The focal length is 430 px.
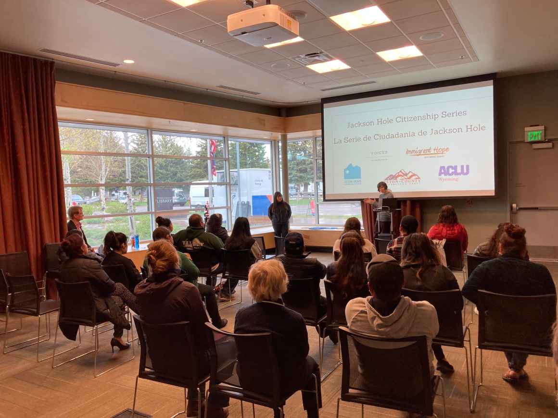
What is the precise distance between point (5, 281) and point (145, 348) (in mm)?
2524

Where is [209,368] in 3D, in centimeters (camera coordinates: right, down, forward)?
(-40, 93, 251)

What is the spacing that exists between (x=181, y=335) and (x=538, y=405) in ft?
7.72

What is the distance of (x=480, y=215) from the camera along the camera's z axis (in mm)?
8344

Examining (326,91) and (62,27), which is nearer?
(62,27)

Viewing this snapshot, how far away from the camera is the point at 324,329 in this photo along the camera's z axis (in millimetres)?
3463

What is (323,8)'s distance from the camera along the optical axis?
168 inches

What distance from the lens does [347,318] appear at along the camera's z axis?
227 centimetres

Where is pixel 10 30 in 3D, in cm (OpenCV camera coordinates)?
(-297, -198, 478)

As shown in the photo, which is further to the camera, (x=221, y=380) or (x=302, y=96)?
(x=302, y=96)

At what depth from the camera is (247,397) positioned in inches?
86.7

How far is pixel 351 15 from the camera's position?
455 cm

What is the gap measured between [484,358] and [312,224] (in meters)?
7.52

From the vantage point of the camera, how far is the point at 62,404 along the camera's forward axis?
10.3ft

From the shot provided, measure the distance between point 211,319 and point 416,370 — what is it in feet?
6.73

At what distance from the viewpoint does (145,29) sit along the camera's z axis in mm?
4941

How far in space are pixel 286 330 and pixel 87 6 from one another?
3.86m

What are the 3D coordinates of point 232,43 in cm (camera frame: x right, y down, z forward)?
(-56, -202, 527)

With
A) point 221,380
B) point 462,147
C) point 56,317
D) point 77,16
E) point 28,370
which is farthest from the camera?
point 462,147

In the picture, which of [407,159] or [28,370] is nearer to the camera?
[28,370]

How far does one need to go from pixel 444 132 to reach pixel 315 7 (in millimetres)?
4783

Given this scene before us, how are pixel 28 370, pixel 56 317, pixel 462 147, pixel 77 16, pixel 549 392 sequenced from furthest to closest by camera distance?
pixel 462 147 > pixel 56 317 > pixel 77 16 > pixel 28 370 > pixel 549 392

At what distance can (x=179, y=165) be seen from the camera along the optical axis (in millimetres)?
9094
